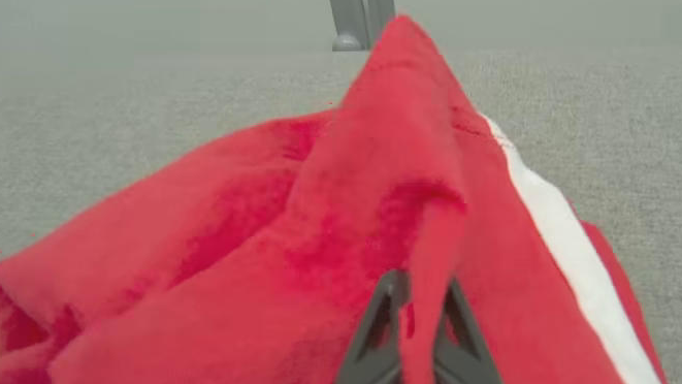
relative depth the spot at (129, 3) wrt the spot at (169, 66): 0.336 m
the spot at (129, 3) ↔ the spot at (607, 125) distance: 0.643 m
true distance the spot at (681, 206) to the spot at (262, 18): 0.571 m
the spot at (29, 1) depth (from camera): 0.737 m
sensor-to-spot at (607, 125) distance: 0.231 m
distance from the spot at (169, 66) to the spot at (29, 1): 0.506 m
